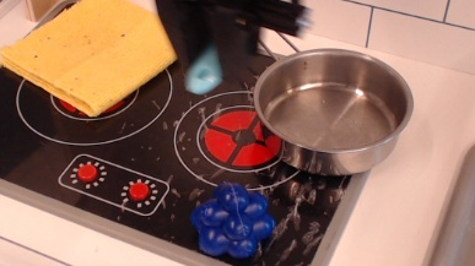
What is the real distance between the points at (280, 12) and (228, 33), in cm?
2.7
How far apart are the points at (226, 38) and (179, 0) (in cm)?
2.9
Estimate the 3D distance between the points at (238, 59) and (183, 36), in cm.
3.3
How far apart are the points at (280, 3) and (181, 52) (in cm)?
6.5
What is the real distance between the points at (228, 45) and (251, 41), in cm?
2.7
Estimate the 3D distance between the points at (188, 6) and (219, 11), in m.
0.032
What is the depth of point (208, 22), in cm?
38.9
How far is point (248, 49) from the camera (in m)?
0.378
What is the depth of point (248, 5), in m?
0.339
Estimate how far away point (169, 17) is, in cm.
36.1
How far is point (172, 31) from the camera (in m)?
0.369
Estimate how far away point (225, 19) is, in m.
0.340
